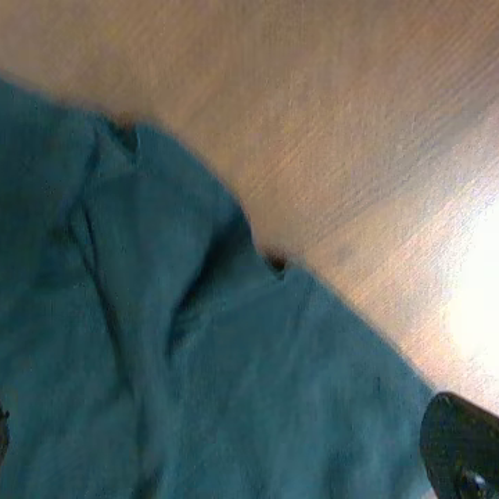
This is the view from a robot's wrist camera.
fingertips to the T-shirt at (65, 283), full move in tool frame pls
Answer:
left by 104 mm, down by 81 mm, forward by 202 mm
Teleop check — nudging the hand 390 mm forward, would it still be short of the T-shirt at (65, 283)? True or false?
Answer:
false
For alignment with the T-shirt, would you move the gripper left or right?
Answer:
left
